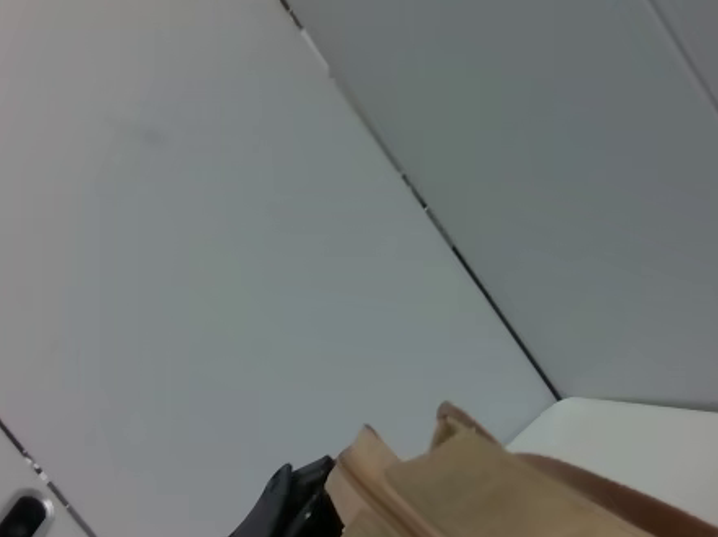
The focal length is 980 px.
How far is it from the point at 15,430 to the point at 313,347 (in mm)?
254

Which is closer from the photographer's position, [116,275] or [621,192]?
[621,192]

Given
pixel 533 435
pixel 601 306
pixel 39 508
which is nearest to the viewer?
pixel 39 508

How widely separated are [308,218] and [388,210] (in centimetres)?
7.7

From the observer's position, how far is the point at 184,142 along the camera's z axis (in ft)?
2.836

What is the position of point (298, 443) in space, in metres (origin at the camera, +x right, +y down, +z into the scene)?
(-0.054, 0.157, 0.888)

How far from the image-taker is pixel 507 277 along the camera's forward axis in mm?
876

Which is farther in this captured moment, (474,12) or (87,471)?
(87,471)

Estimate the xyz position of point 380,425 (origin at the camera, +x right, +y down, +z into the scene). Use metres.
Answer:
(0.020, 0.145, 0.910)

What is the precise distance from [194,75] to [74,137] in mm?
115

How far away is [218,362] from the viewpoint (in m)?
0.870

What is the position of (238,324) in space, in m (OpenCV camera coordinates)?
(-0.106, 0.050, 0.875)

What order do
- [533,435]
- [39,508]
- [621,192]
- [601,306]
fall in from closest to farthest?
[39,508] → [621,192] → [601,306] → [533,435]

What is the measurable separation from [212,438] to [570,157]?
402 mm

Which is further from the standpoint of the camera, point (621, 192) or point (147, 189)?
point (147, 189)

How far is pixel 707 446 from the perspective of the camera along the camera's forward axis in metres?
0.693

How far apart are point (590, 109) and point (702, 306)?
0.157 meters

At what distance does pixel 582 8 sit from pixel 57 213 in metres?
0.471

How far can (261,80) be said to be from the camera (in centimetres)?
88.5

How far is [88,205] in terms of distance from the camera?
0.840 meters

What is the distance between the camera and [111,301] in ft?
2.769

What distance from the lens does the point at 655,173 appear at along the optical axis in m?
0.614

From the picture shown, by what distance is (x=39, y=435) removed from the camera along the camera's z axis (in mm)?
826
